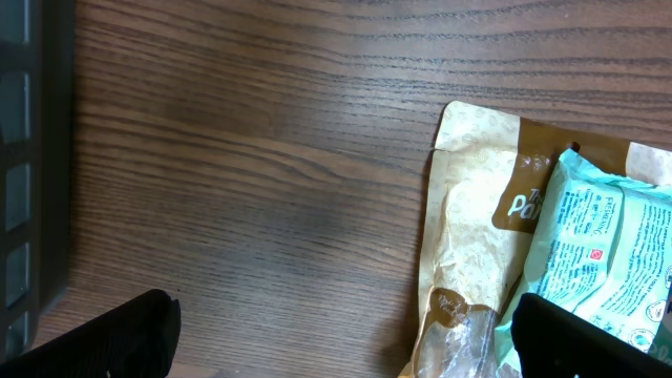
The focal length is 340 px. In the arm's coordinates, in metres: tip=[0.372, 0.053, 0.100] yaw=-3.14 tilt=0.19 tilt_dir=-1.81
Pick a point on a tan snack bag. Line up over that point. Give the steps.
Tan snack bag: pixel (498, 150)
Where the gripper would land: (327, 198)
Error right in the picture ≈ 0.094 m
Error up in the picture ≈ 0.031 m
Picture right, in the arm's axes = (cos(yaw), sin(yaw)) = (cos(-3.14), sin(-3.14)) = (-1.000, -0.002)
Picture up, in the arm's axes = (-sin(yaw), cos(yaw)) = (0.002, -1.000)
Move = error right × picture right + error up × picture up = 0.094 × (-1.000, -0.002) + 0.031 × (0.002, -1.000) = (-0.094, -0.031) m
Goal = tip + move = (0.372, 0.053) + (-0.094, -0.031) = (0.278, 0.022) m
Length of the move = √((-0.094)² + (-0.031)²) = 0.099 m
Lined up before the move (within 0.02 m)? 0.099 ≥ 0.02, so no
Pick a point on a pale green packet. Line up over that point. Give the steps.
Pale green packet: pixel (599, 263)
Where the gripper would land: (327, 198)
Error right in the picture ≈ 0.140 m
Error up in the picture ≈ -0.022 m
Picture right, in the arm's axes = (cos(yaw), sin(yaw)) = (cos(-3.14), sin(-3.14)) = (-1.000, -0.002)
Picture up, in the arm's axes = (-sin(yaw), cos(yaw)) = (0.002, -1.000)
Move = error right × picture right + error up × picture up = 0.140 × (-1.000, -0.002) + (-0.022) × (0.002, -1.000) = (-0.140, 0.022) m
Goal = tip + move = (0.372, 0.053) + (-0.140, 0.022) = (0.232, 0.075) m
Length of the move = √((-0.140)² + 0.022²) = 0.142 m
Lined up before the move (within 0.02 m)? 0.142 ≥ 0.02, so no
